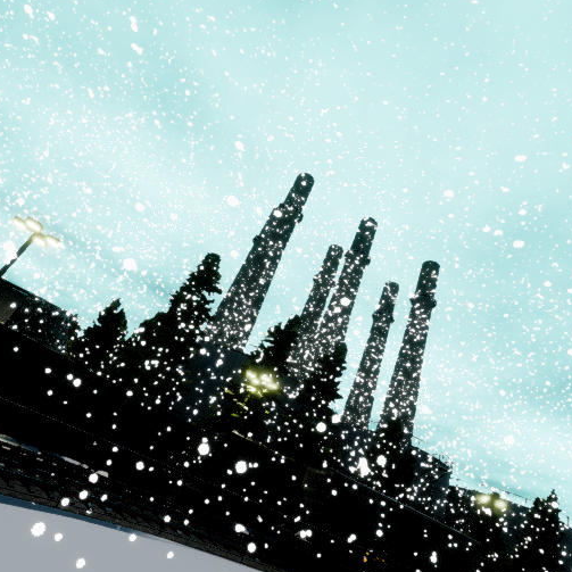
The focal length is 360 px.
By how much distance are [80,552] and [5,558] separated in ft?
7.04

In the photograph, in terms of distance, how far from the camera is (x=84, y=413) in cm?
1588

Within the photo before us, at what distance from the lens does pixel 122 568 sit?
7.54 m

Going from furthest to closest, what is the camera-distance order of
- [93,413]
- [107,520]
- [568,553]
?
[568,553]
[93,413]
[107,520]

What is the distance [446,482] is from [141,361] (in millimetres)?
37950

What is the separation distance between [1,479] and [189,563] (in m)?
6.28

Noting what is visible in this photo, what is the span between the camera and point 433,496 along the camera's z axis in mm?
40000

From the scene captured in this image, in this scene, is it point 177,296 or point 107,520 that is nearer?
point 107,520

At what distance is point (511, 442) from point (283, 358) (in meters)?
24.0

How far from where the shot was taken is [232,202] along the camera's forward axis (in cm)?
453

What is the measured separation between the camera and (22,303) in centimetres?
2203

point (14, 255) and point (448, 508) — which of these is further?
point (448, 508)

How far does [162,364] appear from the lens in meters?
29.5

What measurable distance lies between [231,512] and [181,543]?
6969mm

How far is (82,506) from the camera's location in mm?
11680

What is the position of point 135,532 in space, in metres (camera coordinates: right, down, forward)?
(-5.39, 8.92, 12.38)

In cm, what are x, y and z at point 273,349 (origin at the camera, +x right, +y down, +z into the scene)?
(-106, 540, 2924)

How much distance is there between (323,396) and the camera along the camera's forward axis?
101ft

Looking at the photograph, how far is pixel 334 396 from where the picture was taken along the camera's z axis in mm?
31333

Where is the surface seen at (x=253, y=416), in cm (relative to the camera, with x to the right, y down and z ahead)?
(-243, 971, 2589)

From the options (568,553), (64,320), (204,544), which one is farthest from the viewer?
(568,553)

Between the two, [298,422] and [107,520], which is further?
[298,422]

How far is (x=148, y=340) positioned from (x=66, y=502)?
2436 cm
